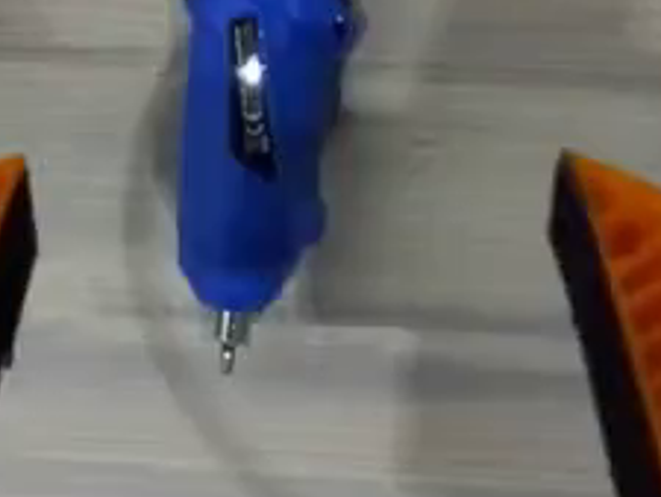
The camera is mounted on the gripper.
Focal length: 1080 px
Operator: how far the blue pen-shaped electric screwdriver located at 265,1 from pixel 486,166
Measure in cm. A rough figure will do. Write numbers in words.
Robot: ten centimetres
Operator: What distance separates pixel 539,451 from the camera? Measure in cm. A rough figure will do. Write numbers in words.
Robot: forty centimetres
Operator: Need depth of the blue pen-shaped electric screwdriver located at 265,1 from the camera. Measure in cm. A rough figure will do. Write numbers in words.
Robot: thirty-two centimetres
Operator: i need the depth for pixel 116,319
Measure in cm. A rough figure will do. Write numbers in words.
Robot: thirty-nine centimetres
Operator: Give me the depth of pixel 233,36. Measure in cm. A rough figure will do. Write numbers in words.
Robot: thirty-two centimetres
Operator: What is the Euclidean distance between pixel 233,36 and pixel 116,319? Measure in cm. A rough figure will do. Write numbers in words.
Robot: twelve centimetres
Operator: Depth reading at pixel 54,466? Measure in cm. A rough figure will do. Write numbers in words.
Robot: forty centimetres
Operator: Please report the distance between the lens and pixel 395,477. Measure in cm. A rough figure will do. Write numbers in words.
Robot: forty centimetres
